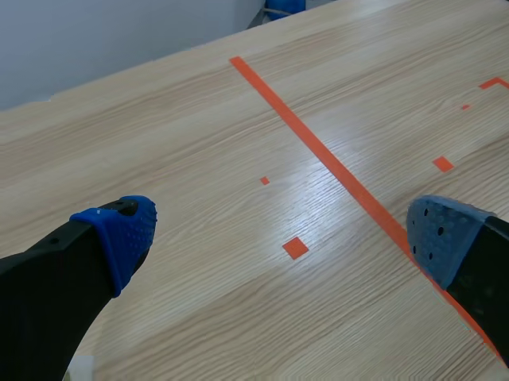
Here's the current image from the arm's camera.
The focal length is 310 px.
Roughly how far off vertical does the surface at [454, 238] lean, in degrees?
roughly 7°

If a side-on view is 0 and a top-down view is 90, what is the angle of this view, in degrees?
roughly 56°

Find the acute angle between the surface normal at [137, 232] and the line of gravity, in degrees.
roughly 82°

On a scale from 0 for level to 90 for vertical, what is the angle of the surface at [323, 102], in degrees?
roughly 0°

